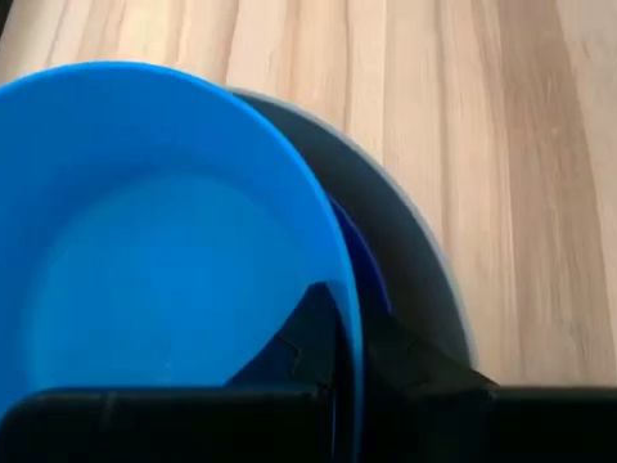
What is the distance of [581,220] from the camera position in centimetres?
13.5

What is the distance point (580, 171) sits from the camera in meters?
0.139

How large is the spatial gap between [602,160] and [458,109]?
0.049 meters

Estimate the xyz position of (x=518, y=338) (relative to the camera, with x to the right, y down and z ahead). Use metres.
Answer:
(0.064, 0.033, 0.127)

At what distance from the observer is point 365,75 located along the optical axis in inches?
6.37

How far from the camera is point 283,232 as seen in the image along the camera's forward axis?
0.125 meters

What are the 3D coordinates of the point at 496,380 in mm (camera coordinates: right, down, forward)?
(56, 44, 125)

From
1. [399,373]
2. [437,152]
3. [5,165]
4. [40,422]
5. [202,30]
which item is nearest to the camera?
[40,422]

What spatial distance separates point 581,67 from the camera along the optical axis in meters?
0.150

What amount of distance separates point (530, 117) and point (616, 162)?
31mm

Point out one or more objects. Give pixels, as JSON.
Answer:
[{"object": "dark blue bowl", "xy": [368, 263]}]

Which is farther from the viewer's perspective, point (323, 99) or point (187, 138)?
point (323, 99)

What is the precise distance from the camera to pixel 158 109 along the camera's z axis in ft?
0.367

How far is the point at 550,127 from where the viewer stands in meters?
0.145

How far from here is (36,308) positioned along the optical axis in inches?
5.29

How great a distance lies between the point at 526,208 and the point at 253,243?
0.090m

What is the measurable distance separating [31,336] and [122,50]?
0.126 meters

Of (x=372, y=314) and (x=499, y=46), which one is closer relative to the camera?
(x=372, y=314)
